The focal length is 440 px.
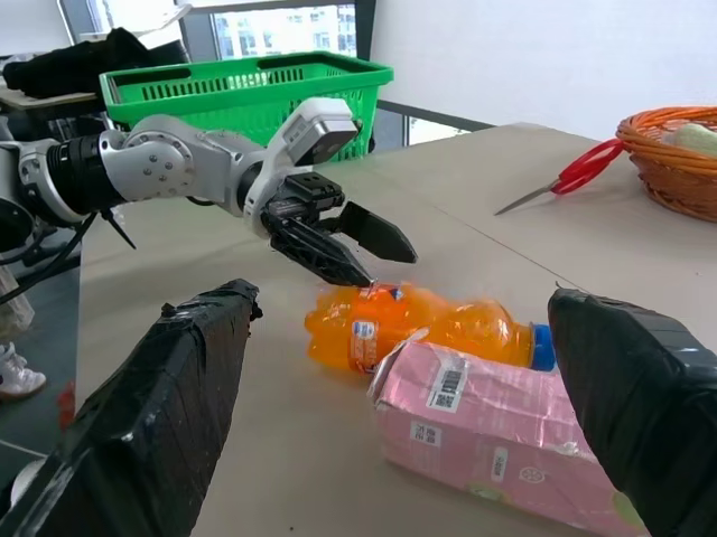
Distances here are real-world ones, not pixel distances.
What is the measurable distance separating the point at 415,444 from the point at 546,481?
59 millimetres

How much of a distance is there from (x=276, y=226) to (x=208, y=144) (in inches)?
3.45

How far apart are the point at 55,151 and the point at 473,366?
33.0 cm

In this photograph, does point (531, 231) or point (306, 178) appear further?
point (531, 231)

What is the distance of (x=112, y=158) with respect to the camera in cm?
32.2

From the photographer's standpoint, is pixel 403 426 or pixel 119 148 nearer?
pixel 403 426

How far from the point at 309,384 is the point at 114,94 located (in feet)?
1.58

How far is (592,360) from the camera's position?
82 millimetres

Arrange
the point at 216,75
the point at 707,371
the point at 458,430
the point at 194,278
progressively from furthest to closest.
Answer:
the point at 216,75
the point at 194,278
the point at 458,430
the point at 707,371

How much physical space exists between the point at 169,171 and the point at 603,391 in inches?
12.83

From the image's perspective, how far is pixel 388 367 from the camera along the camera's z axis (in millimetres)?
226

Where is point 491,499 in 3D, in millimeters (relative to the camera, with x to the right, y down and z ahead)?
(68, 113, 213)

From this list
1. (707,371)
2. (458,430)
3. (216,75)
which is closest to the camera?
(707,371)

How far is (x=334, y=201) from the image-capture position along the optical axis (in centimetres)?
33.0

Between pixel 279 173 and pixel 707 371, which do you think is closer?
pixel 707 371

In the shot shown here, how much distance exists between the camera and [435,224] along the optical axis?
0.48m

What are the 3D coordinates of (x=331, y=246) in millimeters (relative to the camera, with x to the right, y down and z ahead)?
(-14, -15, 300)

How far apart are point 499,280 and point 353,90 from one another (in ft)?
1.31

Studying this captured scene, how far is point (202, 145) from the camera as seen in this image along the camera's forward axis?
1.079 feet

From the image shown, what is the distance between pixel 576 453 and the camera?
0.18 meters

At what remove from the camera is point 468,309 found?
261mm

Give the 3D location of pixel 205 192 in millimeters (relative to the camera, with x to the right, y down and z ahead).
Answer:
(-116, -60, 347)

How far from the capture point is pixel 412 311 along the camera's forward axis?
0.872ft
